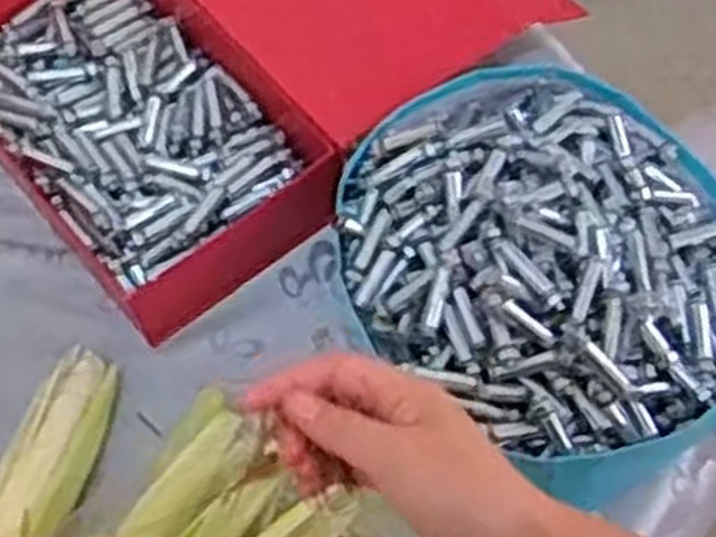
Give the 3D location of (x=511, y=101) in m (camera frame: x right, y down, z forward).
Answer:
(0.112, -0.121, 0.815)

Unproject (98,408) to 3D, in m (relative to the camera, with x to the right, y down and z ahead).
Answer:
(-0.173, 0.094, 0.756)

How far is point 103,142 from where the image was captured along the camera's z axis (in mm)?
848

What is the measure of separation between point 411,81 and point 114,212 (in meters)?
0.234

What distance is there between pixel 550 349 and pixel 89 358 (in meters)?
0.308

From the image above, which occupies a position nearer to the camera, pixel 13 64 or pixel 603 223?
pixel 603 223

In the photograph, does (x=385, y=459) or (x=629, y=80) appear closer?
(x=385, y=459)

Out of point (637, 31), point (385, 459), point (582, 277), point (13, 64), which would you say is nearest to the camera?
point (385, 459)

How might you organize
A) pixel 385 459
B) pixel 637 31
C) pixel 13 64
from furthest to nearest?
pixel 637 31 > pixel 13 64 > pixel 385 459

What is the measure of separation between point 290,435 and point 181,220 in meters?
0.366

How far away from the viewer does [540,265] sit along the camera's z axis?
69.2 centimetres

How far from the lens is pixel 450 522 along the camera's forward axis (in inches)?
17.17

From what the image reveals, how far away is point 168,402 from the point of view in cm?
78.8

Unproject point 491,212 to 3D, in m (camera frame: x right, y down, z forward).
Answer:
(0.086, -0.036, 0.717)

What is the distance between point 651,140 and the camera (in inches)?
30.78

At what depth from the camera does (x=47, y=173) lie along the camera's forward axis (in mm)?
827

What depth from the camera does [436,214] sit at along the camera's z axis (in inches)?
29.07

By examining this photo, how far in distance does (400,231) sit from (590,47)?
1206 millimetres

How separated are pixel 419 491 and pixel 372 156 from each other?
376mm

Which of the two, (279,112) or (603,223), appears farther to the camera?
(279,112)

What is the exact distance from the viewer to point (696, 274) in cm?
73.6

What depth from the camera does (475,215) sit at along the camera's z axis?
2.388ft

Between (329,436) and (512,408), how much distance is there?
0.834ft
